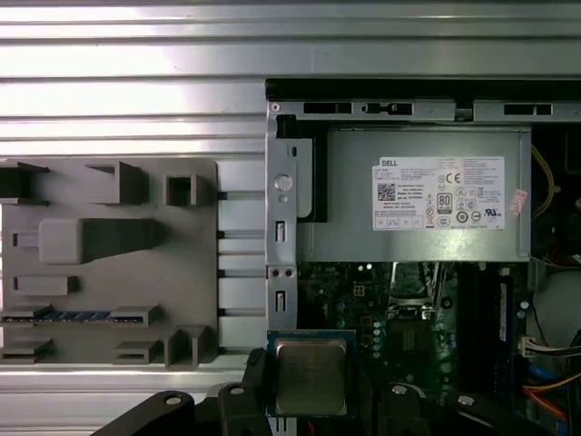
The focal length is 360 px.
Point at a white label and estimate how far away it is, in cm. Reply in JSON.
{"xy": [420, 193], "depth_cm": 20.8}
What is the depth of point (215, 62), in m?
0.367
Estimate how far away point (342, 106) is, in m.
0.199
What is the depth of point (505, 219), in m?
0.209
